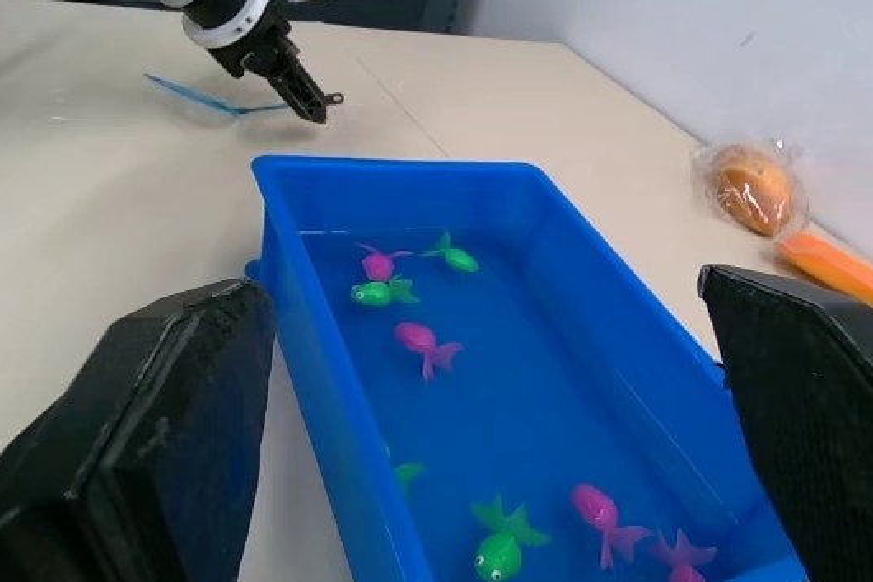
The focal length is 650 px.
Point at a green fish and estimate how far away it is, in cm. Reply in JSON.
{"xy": [498, 561], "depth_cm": 25.6}
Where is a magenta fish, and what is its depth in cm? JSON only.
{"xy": [378, 264], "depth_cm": 38.1}
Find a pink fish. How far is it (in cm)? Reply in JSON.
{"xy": [597, 506], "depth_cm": 29.2}
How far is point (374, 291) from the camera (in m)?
0.361
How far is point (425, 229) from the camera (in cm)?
39.9
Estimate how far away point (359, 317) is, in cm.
35.8
